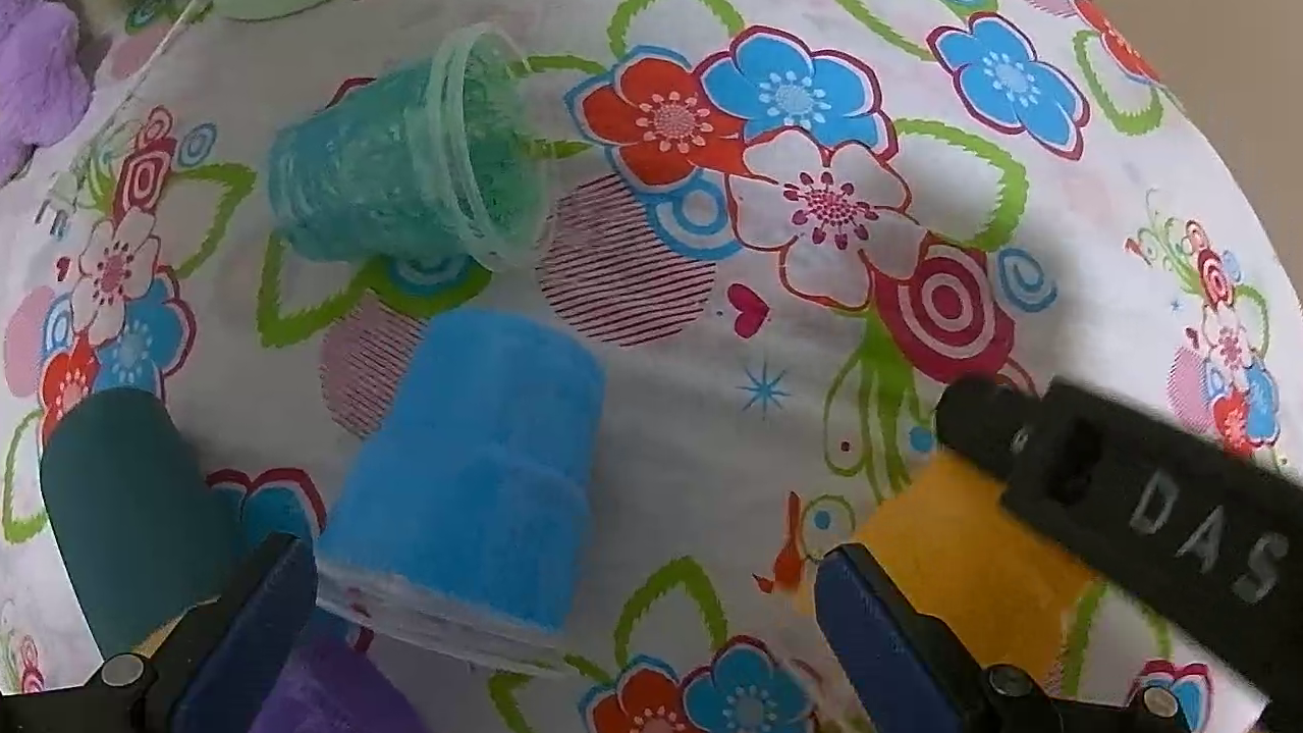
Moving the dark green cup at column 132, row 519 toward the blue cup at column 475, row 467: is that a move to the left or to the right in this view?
Right
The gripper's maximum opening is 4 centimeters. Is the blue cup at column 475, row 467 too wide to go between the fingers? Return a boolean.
True
